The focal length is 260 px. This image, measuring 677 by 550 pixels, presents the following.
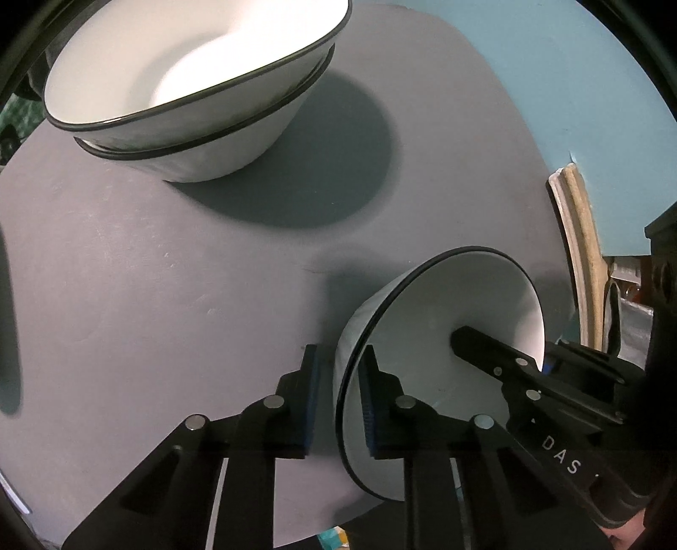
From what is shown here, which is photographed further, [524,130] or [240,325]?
[524,130]

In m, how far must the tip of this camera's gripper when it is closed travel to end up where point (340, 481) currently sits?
0.09

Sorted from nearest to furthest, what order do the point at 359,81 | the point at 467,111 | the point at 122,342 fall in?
1. the point at 122,342
2. the point at 359,81
3. the point at 467,111

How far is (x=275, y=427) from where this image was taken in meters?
0.07

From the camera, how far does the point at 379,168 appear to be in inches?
5.05

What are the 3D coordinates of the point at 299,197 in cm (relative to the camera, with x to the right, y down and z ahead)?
(-1.8, -4.2, 11.9)

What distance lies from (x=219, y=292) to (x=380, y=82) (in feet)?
0.52

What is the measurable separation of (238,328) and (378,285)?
0.234 ft

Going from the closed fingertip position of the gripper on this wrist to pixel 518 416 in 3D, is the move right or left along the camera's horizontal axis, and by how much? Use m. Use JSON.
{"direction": "right", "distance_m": 0.076}

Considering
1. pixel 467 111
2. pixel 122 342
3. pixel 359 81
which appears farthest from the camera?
pixel 467 111

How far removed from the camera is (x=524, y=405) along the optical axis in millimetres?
78

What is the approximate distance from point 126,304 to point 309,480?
5.69 inches

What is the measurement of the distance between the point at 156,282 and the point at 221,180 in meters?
0.06

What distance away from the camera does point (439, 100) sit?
0.458 ft

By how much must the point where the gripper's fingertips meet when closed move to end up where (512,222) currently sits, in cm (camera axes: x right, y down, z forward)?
(12.9, -8.1, 2.5)

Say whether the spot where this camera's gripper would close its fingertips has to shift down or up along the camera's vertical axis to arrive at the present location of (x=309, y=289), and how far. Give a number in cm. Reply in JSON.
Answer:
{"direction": "up", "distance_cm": 3.3}

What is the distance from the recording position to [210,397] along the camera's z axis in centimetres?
11.1

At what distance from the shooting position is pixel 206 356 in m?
0.11

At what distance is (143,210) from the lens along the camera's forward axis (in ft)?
0.33

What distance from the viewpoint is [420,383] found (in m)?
0.13

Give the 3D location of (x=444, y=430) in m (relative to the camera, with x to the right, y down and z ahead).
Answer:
(0.030, 0.041, 0.061)

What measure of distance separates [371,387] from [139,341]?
11.2 centimetres

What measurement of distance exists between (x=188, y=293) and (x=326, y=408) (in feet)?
0.30

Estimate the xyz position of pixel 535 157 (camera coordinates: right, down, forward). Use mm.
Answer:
(185, -119, 167)

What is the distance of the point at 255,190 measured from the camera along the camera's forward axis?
0.370 ft

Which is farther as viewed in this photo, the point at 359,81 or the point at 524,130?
the point at 524,130

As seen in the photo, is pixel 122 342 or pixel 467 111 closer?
pixel 122 342
